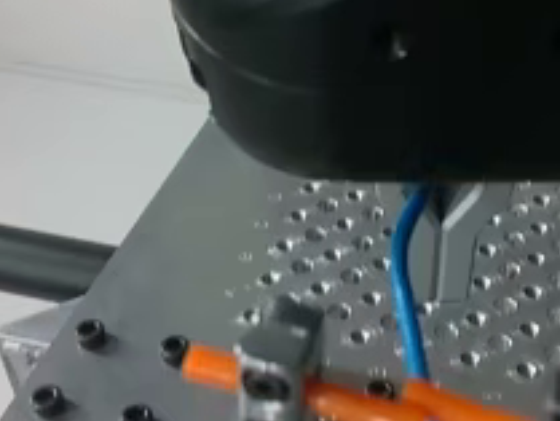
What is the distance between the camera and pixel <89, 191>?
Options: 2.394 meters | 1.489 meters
1.489 meters
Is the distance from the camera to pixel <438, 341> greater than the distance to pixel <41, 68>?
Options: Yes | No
No
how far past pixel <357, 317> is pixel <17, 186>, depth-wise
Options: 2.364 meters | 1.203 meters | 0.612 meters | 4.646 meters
1.203 meters
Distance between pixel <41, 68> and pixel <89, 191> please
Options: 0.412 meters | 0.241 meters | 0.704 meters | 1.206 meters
0.412 meters
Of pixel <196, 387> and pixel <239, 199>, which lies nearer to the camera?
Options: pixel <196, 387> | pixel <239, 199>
pixel <196, 387>
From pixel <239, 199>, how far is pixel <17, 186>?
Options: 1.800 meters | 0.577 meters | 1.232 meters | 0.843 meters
1.232 meters
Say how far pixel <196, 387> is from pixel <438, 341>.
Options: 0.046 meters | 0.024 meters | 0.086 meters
0.086 meters
